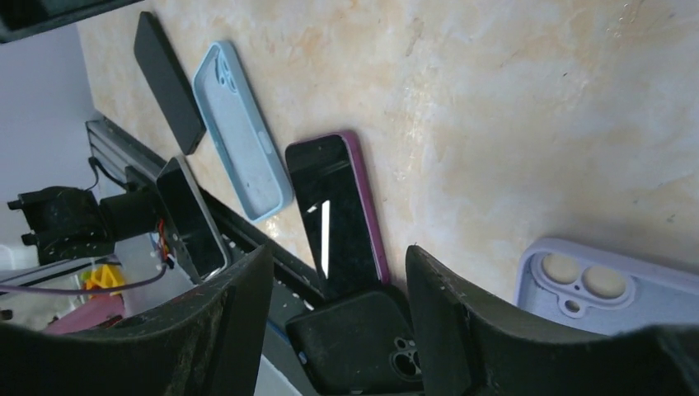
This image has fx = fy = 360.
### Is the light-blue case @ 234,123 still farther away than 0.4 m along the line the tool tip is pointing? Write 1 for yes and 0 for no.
0

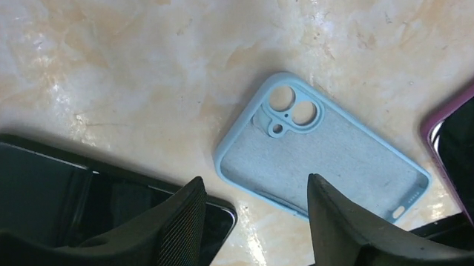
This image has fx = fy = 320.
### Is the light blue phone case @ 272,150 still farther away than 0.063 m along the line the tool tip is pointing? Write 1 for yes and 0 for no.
0

